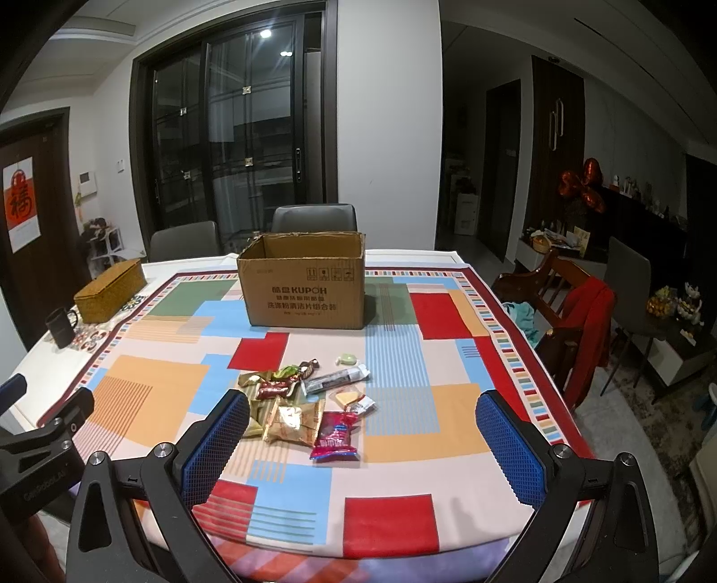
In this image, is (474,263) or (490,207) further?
(490,207)

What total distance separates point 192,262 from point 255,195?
0.906m

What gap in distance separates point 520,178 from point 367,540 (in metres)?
2.941

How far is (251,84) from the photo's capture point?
1183 mm

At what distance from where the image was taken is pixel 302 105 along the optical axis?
1.271 m

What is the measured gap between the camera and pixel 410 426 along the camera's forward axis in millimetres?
340

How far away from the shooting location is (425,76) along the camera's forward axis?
1.090 m

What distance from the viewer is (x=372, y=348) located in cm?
48.0

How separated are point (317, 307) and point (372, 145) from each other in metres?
1.231

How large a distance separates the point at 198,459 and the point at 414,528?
26.0cm

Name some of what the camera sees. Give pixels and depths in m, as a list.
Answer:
- red garment (582, 323): 0.579 m
- pink packet (334, 436): 0.297 m
- open cardboard box (304, 287): 0.477 m
- gold packet (293, 422): 0.305 m
- patchwork tablecloth (403, 444): 0.316 m

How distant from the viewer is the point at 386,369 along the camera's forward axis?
43.5 cm

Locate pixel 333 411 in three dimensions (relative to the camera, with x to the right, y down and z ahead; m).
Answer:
(-0.040, 0.142, 0.363)

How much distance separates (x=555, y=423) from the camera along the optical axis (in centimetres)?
31.2

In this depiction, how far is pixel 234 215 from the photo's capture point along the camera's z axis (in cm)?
166.1

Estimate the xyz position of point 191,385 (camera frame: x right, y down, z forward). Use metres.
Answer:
(-0.285, 0.128, 0.385)

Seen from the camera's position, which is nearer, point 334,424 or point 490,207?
point 334,424

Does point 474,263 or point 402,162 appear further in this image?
point 474,263
